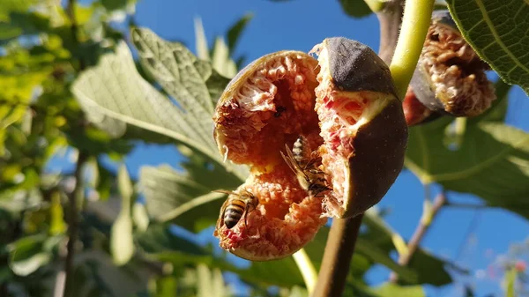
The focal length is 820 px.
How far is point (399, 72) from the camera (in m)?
0.166
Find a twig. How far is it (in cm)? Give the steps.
Pixel: (420, 231)
Opposite edges: (391, 281), (443, 191)
Size in the image = sqrt((443 - 391)^2 + (281 - 191)^2) = 104 px
Physical size ≈ 4.3 cm
Depth = focal length * physical size / size in the image = 820 * 4.3 / 104 = 33.9 cm
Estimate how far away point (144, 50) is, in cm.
22.0
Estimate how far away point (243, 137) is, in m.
0.185
